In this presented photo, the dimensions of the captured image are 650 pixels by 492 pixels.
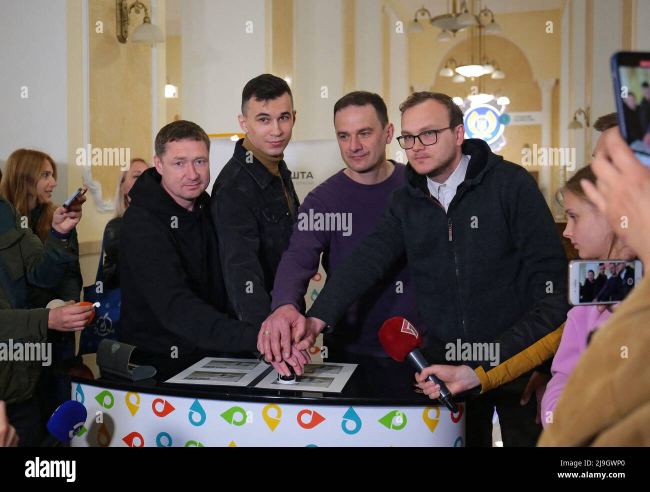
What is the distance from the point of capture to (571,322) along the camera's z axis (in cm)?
183

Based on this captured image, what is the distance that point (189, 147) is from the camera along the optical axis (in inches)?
104

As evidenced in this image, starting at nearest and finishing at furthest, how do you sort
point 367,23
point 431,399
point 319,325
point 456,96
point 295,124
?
point 431,399 → point 319,325 → point 295,124 → point 367,23 → point 456,96

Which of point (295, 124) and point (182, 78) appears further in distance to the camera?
point (295, 124)

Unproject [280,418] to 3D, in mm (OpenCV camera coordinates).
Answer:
(-141, 545, 1924)

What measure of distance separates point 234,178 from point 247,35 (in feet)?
12.4

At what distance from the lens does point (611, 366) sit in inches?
32.6

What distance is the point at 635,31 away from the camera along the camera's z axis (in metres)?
6.04

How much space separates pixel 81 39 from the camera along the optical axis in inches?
170

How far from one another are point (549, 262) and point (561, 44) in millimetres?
13551

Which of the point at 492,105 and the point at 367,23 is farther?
the point at 492,105

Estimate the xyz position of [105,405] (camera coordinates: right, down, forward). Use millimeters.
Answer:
(-765, 556, 2119)

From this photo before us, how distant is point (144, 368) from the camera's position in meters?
2.12

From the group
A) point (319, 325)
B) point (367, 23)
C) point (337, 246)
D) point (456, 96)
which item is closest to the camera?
point (319, 325)

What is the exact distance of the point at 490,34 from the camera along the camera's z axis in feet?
39.3

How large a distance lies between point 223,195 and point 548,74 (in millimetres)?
13871

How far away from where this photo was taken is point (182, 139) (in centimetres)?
266

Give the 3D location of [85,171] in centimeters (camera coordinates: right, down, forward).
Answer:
(-170, -53, 432)

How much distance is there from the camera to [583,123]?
410 inches

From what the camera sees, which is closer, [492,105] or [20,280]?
[20,280]

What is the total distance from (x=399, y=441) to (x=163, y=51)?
178 inches

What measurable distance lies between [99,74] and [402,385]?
3.56 meters

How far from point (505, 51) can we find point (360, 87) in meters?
8.87
